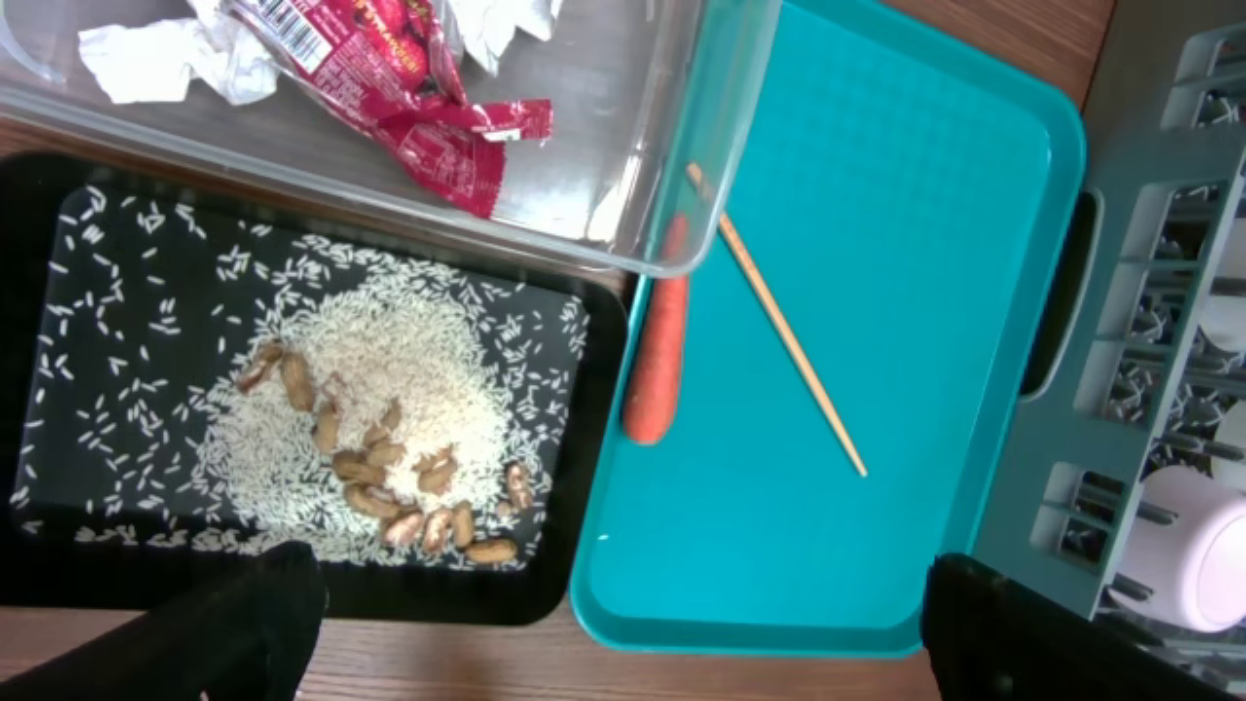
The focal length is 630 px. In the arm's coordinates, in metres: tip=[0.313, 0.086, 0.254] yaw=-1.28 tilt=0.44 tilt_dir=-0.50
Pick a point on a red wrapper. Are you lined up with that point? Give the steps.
Red wrapper: pixel (365, 49)
Spot straight below the gripper: (468, 345)
Error right in the image ≈ -0.043 m
Error up in the image ≈ 0.134 m
Image right, in the arm's axes = (cos(yaw), sin(yaw)) = (cos(-1.28), sin(-1.28)) = (0.287, -0.958)
Image up, in the arm's axes = (-sin(yaw), cos(yaw)) = (0.958, 0.287)
Move = error right × image right + error up × image up = -0.043 × (0.287, -0.958) + 0.134 × (0.958, 0.287) = (0.116, 0.080) m
New position = tip + move = (0.313, 0.086) + (0.116, 0.080) = (0.429, 0.166) m
Distance to move = √(0.116² + 0.080²) = 0.141 m
Lined up (within 0.02 m)? 0.141 ≥ 0.02, so no
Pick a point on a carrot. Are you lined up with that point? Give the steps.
Carrot: pixel (659, 357)
Spot straight below the gripper: (468, 345)
Error right in the image ≈ 0.101 m
Error up in the image ≈ -0.008 m
Image right, in the arm's axes = (cos(yaw), sin(yaw)) = (cos(-1.28), sin(-1.28)) = (0.287, -0.958)
Image up, in the arm's axes = (-sin(yaw), cos(yaw)) = (0.958, 0.287)
Move = error right × image right + error up × image up = 0.101 × (0.287, -0.958) + (-0.008) × (0.958, 0.287) = (0.021, -0.099) m
New position = tip + move = (0.313, 0.086) + (0.021, -0.099) = (0.334, -0.013) m
Distance to move = √(0.021² + (-0.099)²) = 0.101 m
Lined up (within 0.02 m)? 0.101 ≥ 0.02, so no
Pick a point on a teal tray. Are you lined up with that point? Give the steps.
Teal tray: pixel (760, 553)
Spot straight below the gripper: (468, 345)
Error right in the image ≈ 0.185 m
Error up in the image ≈ -0.147 m
Image right, in the arm's axes = (cos(yaw), sin(yaw)) = (cos(-1.28), sin(-1.28)) = (0.287, -0.958)
Image up, in the arm's axes = (-sin(yaw), cos(yaw)) = (0.958, 0.287)
Move = error right × image right + error up × image up = 0.185 × (0.287, -0.958) + (-0.147) × (0.958, 0.287) = (-0.088, -0.219) m
New position = tip + move = (0.313, 0.086) + (-0.088, -0.219) = (0.225, -0.133) m
Distance to move = √((-0.088)² + (-0.219)²) = 0.236 m
Lined up (within 0.02 m)? 0.236 ≥ 0.02, so no
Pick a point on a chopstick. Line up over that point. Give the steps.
Chopstick: pixel (694, 168)
Spot straight below the gripper: (468, 345)
Error right in the image ≈ 0.104 m
Error up in the image ≈ 0.090 m
Image right, in the arm's axes = (cos(yaw), sin(yaw)) = (cos(-1.28), sin(-1.28)) = (0.287, -0.958)
Image up, in the arm's axes = (-sin(yaw), cos(yaw)) = (0.958, 0.287)
Move = error right × image right + error up × image up = 0.104 × (0.287, -0.958) + 0.090 × (0.958, 0.287) = (0.116, -0.074) m
New position = tip + move = (0.313, 0.086) + (0.116, -0.074) = (0.429, 0.012) m
Distance to move = √(0.116² + (-0.074)²) = 0.138 m
Lined up before moving (within 0.02 m)? 0.138 ≥ 0.02, so no
